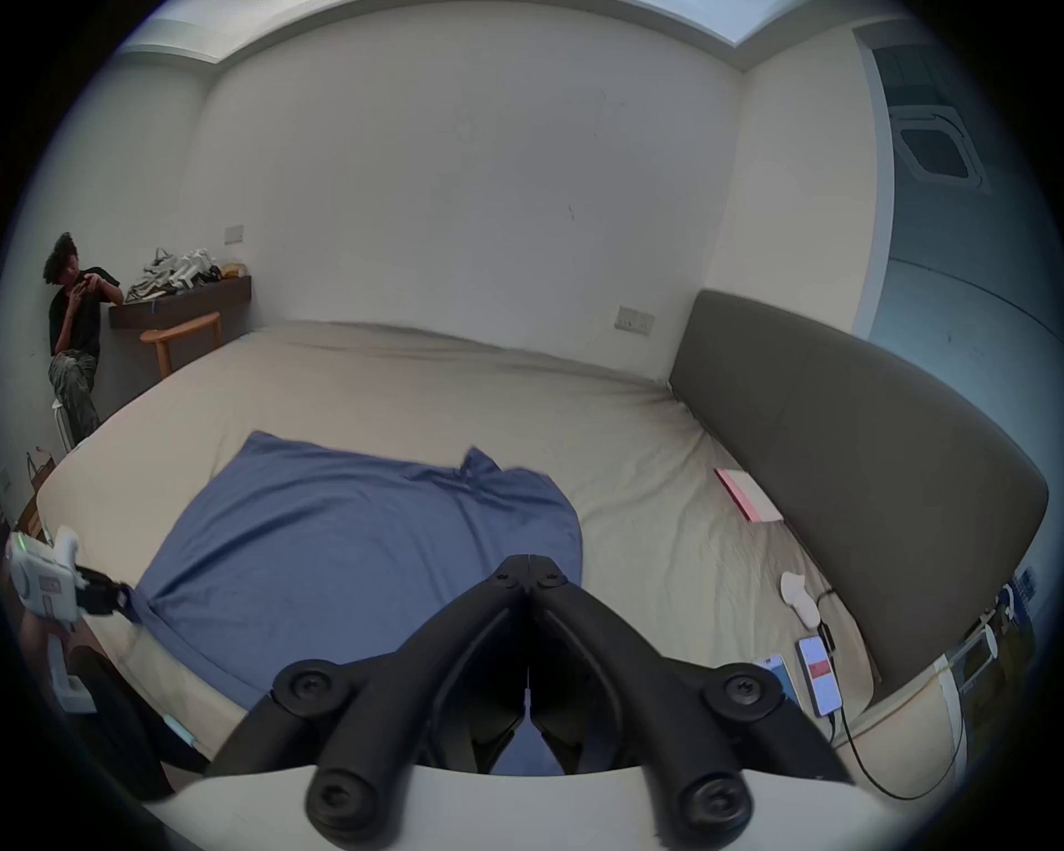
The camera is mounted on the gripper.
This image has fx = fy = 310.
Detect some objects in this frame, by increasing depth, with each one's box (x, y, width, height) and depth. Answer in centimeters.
1. pink book: [714, 468, 68, 54]; 68.0 cm
2. white wall socket: [614, 306, 41, 30]; 133.6 cm

